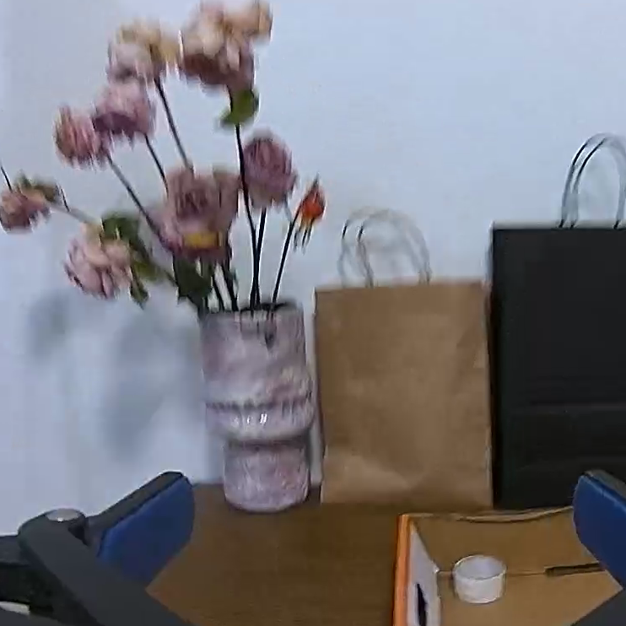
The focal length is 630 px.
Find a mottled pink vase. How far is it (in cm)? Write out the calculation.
Pixel: (255, 367)
Edge pixels: (208, 416), (314, 404)
Span in pixels = √((314 - 208)² + (416 - 404)²) = 107 px
Physical span ≈ 12.7 cm
Distance from the camera = focal length · physical span / span in pixels = 630 · 12.7 / 107 = 74.8 cm
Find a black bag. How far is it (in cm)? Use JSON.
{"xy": [601, 314], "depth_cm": 67.1}
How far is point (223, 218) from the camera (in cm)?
60.1
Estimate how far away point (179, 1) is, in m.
0.758
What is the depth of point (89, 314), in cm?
83.3
